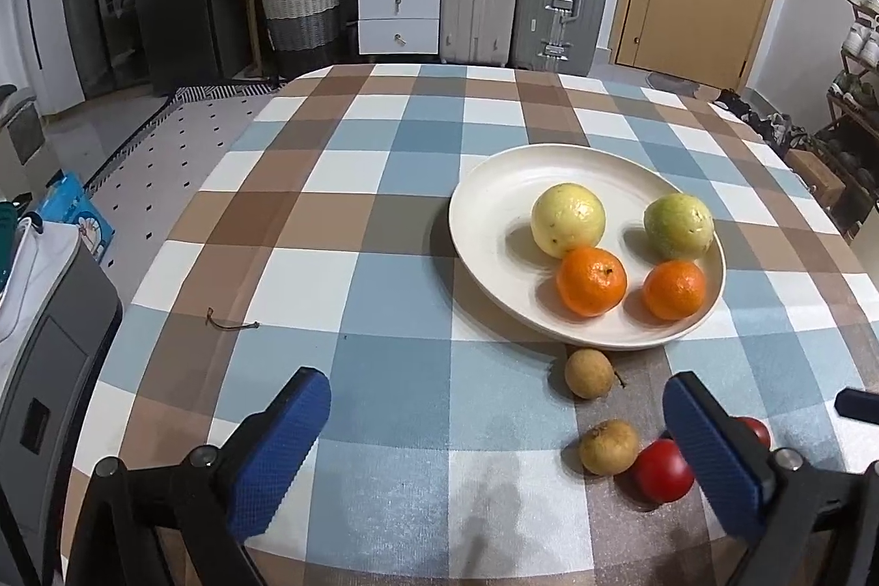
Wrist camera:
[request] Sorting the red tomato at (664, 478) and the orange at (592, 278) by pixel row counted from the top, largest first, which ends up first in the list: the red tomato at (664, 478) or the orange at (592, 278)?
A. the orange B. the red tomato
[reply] B
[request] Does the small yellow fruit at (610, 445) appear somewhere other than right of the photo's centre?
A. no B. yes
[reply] A
